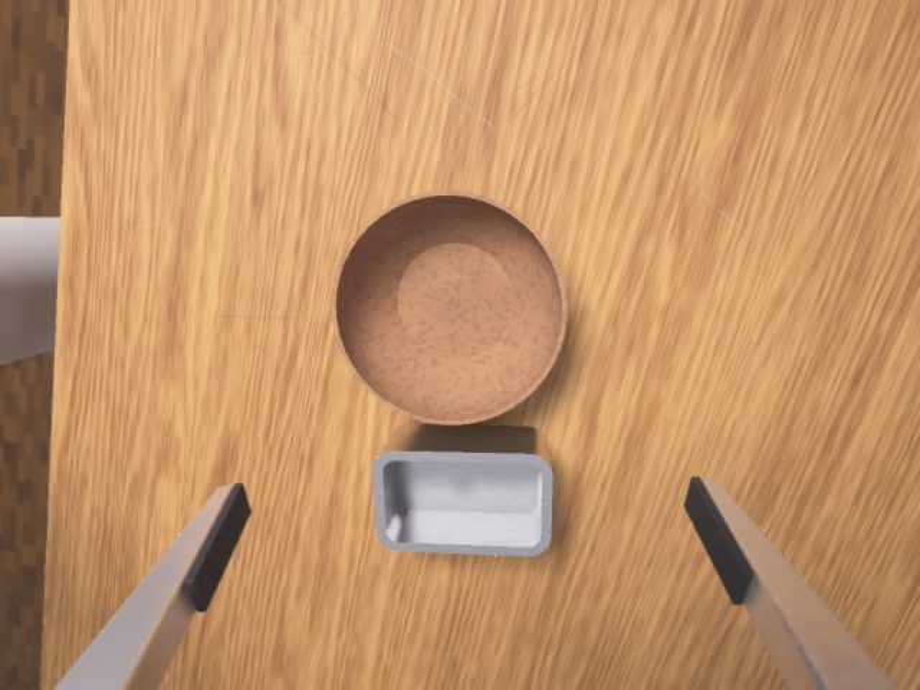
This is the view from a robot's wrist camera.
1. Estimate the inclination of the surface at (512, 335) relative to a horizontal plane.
Approx. 39°.
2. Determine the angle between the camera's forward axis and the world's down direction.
Approx. 14°.
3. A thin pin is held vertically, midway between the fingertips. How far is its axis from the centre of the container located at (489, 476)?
Approx. 6.6 centimeters.
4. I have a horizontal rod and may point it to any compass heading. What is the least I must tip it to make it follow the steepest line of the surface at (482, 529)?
Approx. 90°.
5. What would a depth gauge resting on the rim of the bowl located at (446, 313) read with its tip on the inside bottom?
Approx. 3.4 centimeters.
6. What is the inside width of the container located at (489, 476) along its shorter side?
Approx. 4.3 centimeters.
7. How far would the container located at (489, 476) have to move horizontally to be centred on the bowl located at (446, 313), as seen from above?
Approx. 9.2 centimeters.
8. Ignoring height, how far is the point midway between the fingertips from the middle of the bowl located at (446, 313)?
Approx. 3.1 centimeters.
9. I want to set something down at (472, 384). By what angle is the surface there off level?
Approx. 49°.
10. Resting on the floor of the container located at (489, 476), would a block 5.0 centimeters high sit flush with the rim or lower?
Nope.
